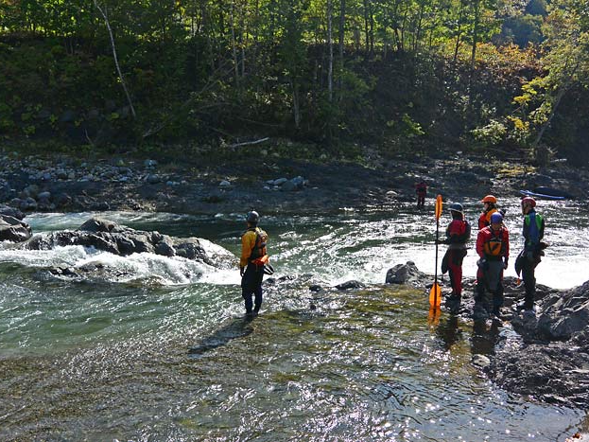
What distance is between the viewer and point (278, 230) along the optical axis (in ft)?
62.5

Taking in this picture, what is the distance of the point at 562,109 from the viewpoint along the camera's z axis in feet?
131

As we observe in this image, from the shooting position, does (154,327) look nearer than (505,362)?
No

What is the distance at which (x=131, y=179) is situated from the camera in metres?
24.8

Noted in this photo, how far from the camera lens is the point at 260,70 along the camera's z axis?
33832mm

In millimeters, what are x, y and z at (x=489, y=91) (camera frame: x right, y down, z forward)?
(14268, -9489, 40929)

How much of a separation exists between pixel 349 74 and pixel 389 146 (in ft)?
16.8

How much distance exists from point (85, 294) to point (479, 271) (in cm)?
779

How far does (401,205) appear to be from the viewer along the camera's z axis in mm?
24309

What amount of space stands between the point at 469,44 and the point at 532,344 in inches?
1507

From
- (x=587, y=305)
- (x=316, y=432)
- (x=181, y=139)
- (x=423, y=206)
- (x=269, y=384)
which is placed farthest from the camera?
(x=181, y=139)

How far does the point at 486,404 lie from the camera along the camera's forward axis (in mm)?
6705

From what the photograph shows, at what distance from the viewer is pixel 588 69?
33.8 meters

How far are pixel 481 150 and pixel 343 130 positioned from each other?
8698 mm

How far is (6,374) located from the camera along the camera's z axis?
25.1ft

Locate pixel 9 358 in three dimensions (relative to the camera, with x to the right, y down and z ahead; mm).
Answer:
(-4199, 2023, 8202)

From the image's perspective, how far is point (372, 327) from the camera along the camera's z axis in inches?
371

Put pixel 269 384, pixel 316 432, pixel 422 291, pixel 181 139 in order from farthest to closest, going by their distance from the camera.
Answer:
pixel 181 139 → pixel 422 291 → pixel 269 384 → pixel 316 432

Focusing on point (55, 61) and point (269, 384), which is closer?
point (269, 384)

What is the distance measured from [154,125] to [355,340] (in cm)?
2415

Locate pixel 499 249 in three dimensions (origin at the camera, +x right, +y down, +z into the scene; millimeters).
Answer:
(3602, 498, 9811)

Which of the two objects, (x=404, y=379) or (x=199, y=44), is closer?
(x=404, y=379)

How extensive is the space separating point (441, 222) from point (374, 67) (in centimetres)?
2261
